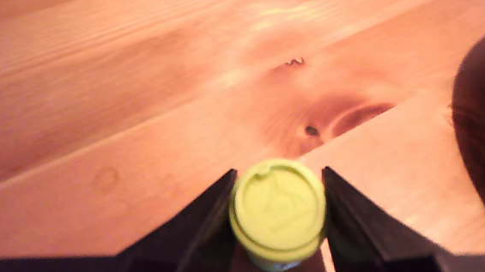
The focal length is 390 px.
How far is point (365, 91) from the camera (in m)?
0.18
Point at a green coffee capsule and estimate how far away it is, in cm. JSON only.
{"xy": [277, 213], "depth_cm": 10.8}
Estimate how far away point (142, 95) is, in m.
0.17
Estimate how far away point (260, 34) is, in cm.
20.1
